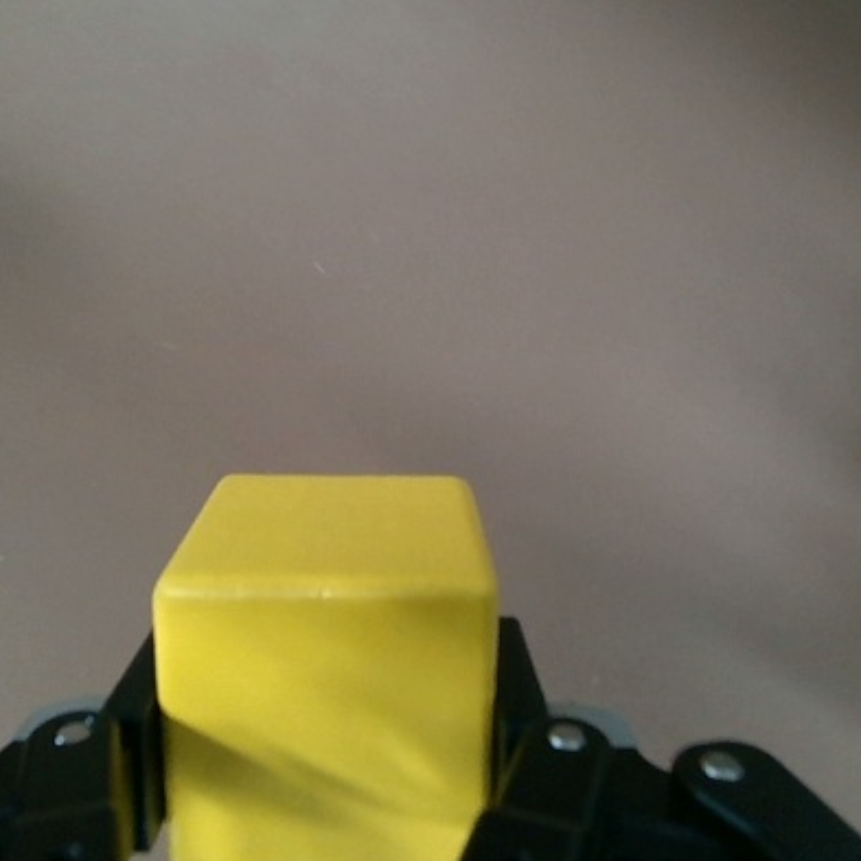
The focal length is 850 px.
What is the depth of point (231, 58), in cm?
45.9
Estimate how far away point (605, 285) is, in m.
0.47
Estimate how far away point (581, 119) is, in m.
0.46
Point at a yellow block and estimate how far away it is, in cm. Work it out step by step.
Position in the image: (325, 607)
Edges: (158, 675), (494, 675)
Apparent size = 494 - 158 = 336 px
Physical size: about 5.1 cm
Depth = focal length * physical size / apparent size = 850 * 5.1 / 336 = 12.9 cm
